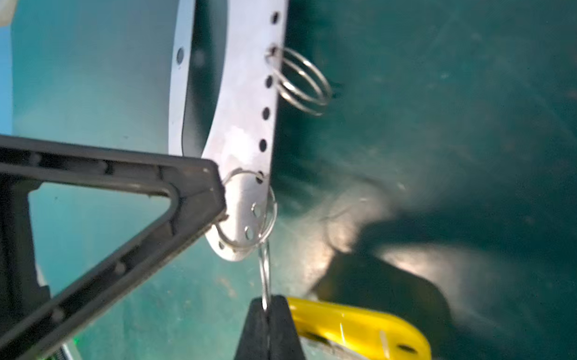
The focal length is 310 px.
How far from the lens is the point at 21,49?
37.5 cm

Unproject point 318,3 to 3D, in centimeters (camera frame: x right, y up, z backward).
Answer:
(1.0, 5.7, -10.3)

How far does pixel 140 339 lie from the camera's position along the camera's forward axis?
0.226 meters

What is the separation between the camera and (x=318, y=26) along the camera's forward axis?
0.105m

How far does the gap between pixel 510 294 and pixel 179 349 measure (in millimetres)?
172

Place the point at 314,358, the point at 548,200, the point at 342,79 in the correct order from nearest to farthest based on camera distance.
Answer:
the point at 548,200 → the point at 342,79 → the point at 314,358

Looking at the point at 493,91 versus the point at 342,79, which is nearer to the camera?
the point at 493,91

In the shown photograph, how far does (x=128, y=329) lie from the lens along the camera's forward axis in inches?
9.36

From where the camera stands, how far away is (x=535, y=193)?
0.257ft

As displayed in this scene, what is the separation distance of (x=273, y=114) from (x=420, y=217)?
0.186 ft

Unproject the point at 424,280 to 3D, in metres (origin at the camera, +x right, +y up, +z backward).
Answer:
(0.038, -0.026, -0.098)

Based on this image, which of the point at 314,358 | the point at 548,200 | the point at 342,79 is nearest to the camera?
the point at 548,200

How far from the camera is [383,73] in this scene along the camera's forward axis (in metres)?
0.094

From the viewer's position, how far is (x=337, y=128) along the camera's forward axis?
0.106 meters

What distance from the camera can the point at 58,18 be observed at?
10.75 inches

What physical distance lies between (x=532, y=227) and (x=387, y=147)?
3.7 centimetres

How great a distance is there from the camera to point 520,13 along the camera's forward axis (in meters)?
0.073

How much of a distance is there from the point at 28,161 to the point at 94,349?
0.894 ft

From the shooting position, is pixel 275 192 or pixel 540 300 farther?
pixel 275 192

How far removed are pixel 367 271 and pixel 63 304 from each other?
88 mm

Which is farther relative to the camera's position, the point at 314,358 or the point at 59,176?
the point at 314,358

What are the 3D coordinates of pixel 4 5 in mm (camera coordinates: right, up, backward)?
(-90, 51, -86)

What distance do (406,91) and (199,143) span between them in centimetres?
10.2
